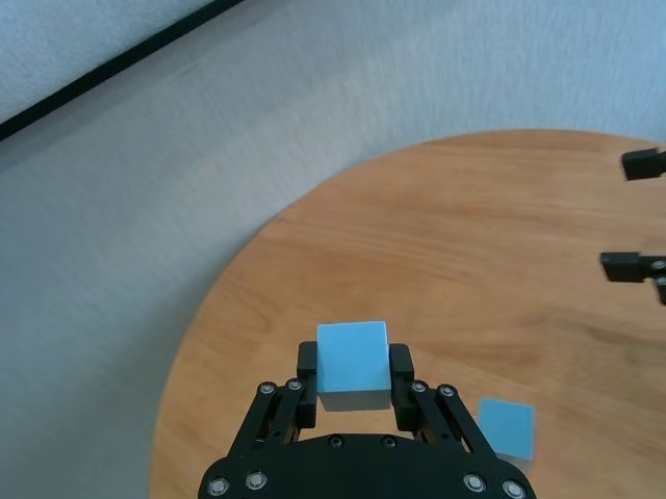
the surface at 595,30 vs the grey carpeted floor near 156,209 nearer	the grey carpeted floor near 156,209
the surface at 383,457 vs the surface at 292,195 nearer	the surface at 383,457
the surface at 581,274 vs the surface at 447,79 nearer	the surface at 581,274
